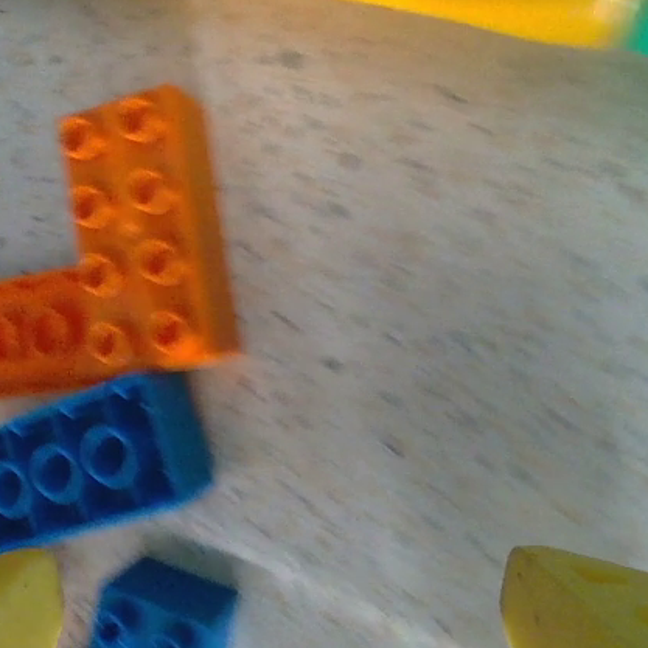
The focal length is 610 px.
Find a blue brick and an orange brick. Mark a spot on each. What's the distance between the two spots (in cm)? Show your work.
Blue brick: at (75, 462), depth: about 14.6 cm
Orange brick: at (20, 341), depth: about 16.3 cm
Offset in the image plane: about 3.6 cm
Depth offset = 16.3 - 14.6 = 1.7 cm
Straight-line distance = sqrt(offset in the image plane^2 + depth offset^2) = sqrt(3.6^2 + 1.7^2) = 4.0 cm
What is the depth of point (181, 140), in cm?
13.7
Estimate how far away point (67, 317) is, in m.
0.158
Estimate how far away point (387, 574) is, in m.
0.147
